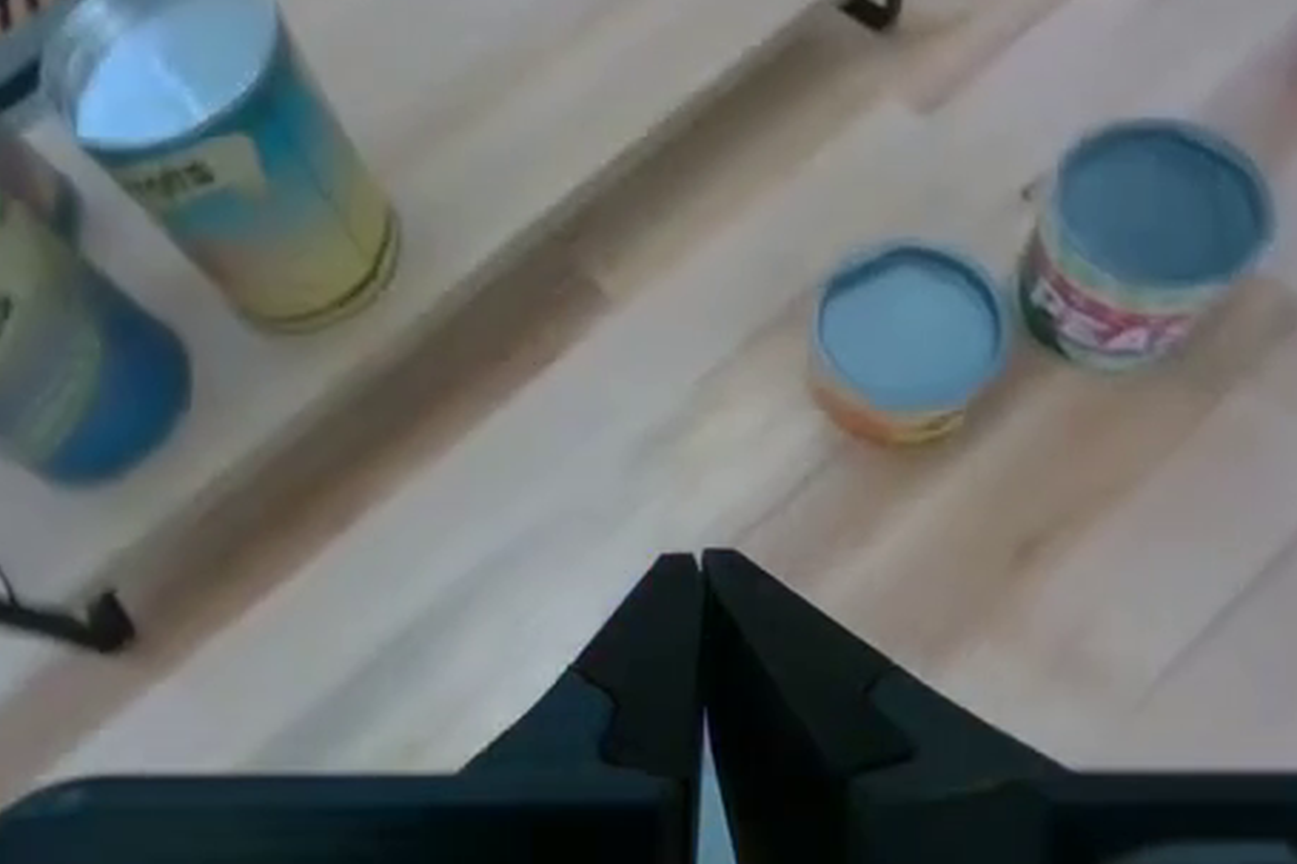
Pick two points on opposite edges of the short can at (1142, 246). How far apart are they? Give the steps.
Physical size ≈ 6.4 cm
Edge pixels: (1059, 167), (1207, 309)
Size in the image = √((1207 - 1059)² + (309 - 167)²) = 205 px
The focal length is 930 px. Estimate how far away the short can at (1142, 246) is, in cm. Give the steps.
Depth = focal length · physical size / size in the image = 930 · 6.4 / 205 = 29.0 cm
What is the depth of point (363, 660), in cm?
32.5
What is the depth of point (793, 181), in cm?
37.8
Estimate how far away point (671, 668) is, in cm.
7.4
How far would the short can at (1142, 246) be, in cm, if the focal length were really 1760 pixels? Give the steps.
Depth = focal length · physical size / size in the image = 1760 · 6.4 / 205 = 54.9 cm
